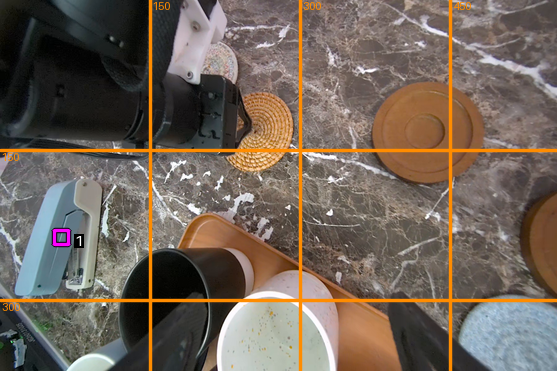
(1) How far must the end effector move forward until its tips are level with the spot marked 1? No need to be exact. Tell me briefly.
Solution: Around 17cm forward.
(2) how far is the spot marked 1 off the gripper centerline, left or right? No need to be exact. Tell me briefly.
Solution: About 32cm left.
